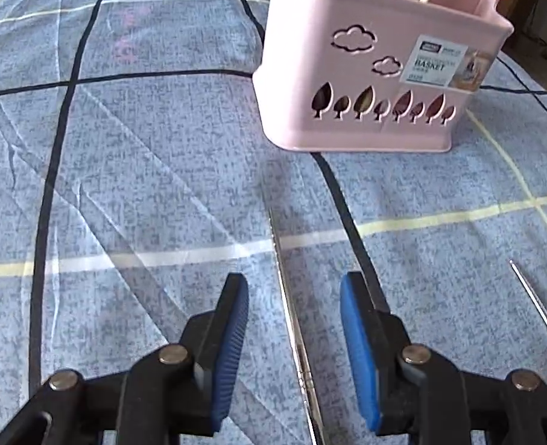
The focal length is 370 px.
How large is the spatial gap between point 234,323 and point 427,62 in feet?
0.60

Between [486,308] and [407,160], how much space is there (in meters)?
0.12

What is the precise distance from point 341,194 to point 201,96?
4.70 inches

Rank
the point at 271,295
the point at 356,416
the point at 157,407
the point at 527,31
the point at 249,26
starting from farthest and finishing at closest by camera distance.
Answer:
the point at 527,31, the point at 249,26, the point at 271,295, the point at 356,416, the point at 157,407

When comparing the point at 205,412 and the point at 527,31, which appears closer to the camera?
the point at 205,412

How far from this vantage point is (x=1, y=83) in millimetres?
223

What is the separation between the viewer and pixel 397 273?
18.6 cm

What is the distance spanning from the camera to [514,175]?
25.4 cm

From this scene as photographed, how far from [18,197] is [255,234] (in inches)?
5.35

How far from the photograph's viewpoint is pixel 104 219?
0.18 m

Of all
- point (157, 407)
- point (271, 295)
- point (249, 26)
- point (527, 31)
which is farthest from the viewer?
point (527, 31)

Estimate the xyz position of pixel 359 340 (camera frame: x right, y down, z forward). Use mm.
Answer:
(21, 30, 87)

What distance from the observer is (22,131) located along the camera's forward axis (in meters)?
0.20

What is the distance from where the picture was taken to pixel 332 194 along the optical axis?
0.21 m

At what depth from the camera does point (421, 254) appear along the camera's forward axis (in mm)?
196

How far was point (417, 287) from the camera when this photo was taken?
0.600 feet

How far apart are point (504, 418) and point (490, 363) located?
0.416 ft

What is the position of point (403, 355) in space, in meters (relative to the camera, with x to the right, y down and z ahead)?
(0.029, 0.031, 0.077)

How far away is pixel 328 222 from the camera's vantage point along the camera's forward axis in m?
0.20

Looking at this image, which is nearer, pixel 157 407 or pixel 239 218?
pixel 157 407

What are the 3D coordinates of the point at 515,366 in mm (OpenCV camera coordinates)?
(130, 83, 160)

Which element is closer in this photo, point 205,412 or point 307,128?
point 205,412

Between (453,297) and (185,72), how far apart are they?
240 millimetres
